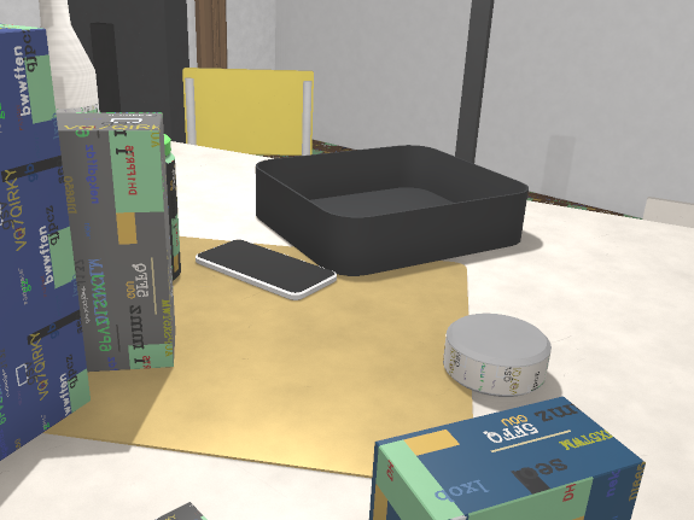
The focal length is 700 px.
[INFO] straight-line distance the box at (505, 488) to pixel (307, 185): 0.674 m
[INFO] the bin at (388, 192) depth from viewpoint: 1.038 m
[INFO] depth separation the box at (505, 488) to the phone at (267, 269): 0.394 m
